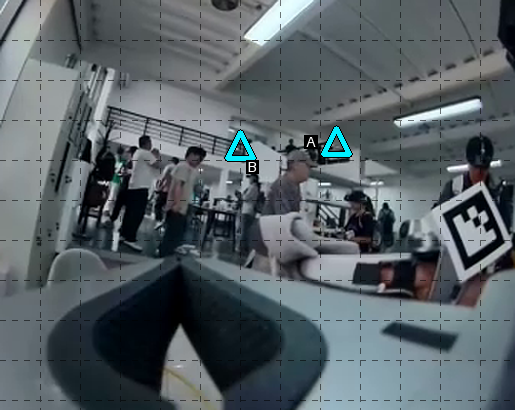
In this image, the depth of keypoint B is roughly 12.8 ft.
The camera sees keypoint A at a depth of 13.9 ft.
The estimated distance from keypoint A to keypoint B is 5.8 ft.
